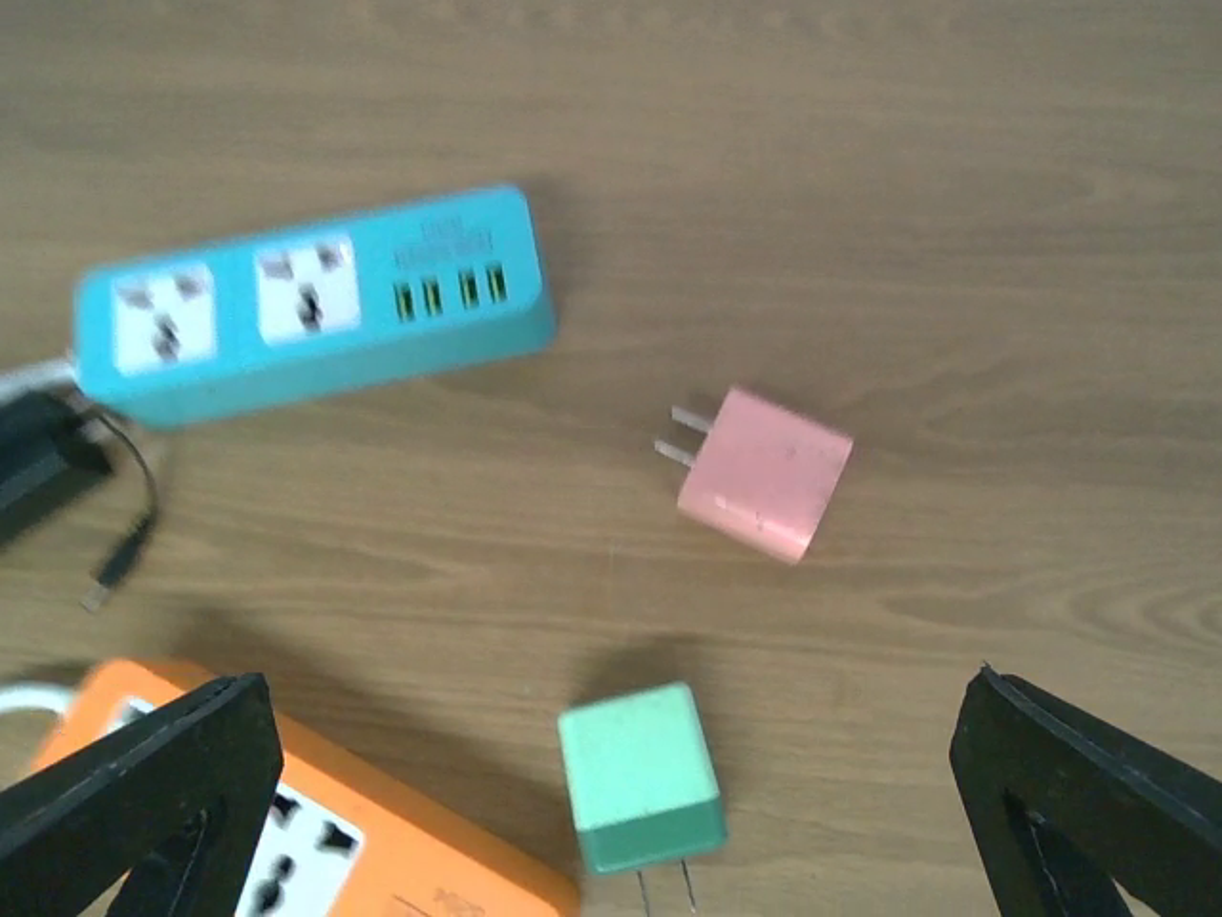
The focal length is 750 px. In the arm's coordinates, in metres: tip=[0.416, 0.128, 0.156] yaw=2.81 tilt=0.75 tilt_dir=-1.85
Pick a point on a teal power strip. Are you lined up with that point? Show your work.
Teal power strip: pixel (316, 310)
Going straight down, the gripper lands at: (640, 698)
Error right in the picture: about -0.105 m
Error up in the picture: about 0.124 m
Picture right, in the arm's axes = (cos(yaw), sin(yaw)) = (cos(2.81), sin(2.81)) = (-0.946, 0.326)
Picture up, in the arm's axes = (-sin(yaw), cos(yaw)) = (-0.326, -0.946)
Move = error right * picture right + error up * picture up = -0.105 * (-0.946, 0.326) + 0.124 * (-0.326, -0.946) = (0.059, -0.152) m
New position = tip + move = (0.416, 0.128) + (0.059, -0.152) = (0.475, -0.024) m
Length of the move = sqrt(0.059^2 + (-0.152)^2) = 0.163 m
Lined up (within 0.02 m)? 0.163 >= 0.02, so no
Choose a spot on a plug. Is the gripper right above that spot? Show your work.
Plug: pixel (638, 765)
Going straight down, the gripper lands at: (640, 698)
Error right in the picture: about -0.001 m
Error up in the picture: about -0.018 m
Picture right, in the arm's axes = (cos(yaw), sin(yaw)) = (cos(2.81), sin(2.81)) = (-0.946, 0.326)
Picture up, in the arm's axes = (-sin(yaw), cos(yaw)) = (-0.326, -0.946)
Move = error right * picture right + error up * picture up = -0.001 * (-0.946, 0.326) + (-0.018) * (-0.326, -0.946) = (0.007, 0.017) m
New position = tip + move = (0.416, 0.128) + (0.007, 0.017) = (0.423, 0.145) m
Length of the move = sqrt(0.007^2 + 0.017^2) = 0.018 m
Lined up (within 0.02 m)? 0.018 < 0.02, so yes
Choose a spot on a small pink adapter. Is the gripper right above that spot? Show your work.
Small pink adapter: pixel (766, 467)
Going straight down, the gripper lands at: (640, 698)
Error right in the picture: about 0.040 m
Error up in the picture: about 0.066 m
Picture right, in the arm's axes = (cos(yaw), sin(yaw)) = (cos(2.81), sin(2.81)) = (-0.946, 0.326)
Picture up, in the arm's axes = (-sin(yaw), cos(yaw)) = (-0.326, -0.946)
Move = error right * picture right + error up * picture up = 0.040 * (-0.946, 0.326) + 0.066 * (-0.326, -0.946) = (-0.059, -0.049) m
New position = tip + move = (0.416, 0.128) + (-0.059, -0.049) = (0.357, 0.079) m
Length of the move = sqrt((-0.059)^2 + (-0.049)^2) = 0.077 m
Lined up (within 0.02 m)? 0.077 >= 0.02, so no
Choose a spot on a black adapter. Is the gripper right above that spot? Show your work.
Black adapter: pixel (52, 463)
Going straight down, the gripper lands at: (640, 698)
Error right in the picture: about -0.193 m
Error up in the picture: about 0.075 m
Picture right, in the arm's axes = (cos(yaw), sin(yaw)) = (cos(2.81), sin(2.81)) = (-0.946, 0.326)
Picture up, in the arm's axes = (-sin(yaw), cos(yaw)) = (-0.326, -0.946)
Move = error right * picture right + error up * picture up = -0.193 * (-0.946, 0.326) + 0.075 * (-0.326, -0.946) = (0.158, -0.134) m
New position = tip + move = (0.416, 0.128) + (0.158, -0.134) = (0.574, -0.006) m
Length of the move = sqrt(0.158^2 + (-0.134)^2) = 0.207 m
Lined up (within 0.02 m)? 0.207 >= 0.02, so no
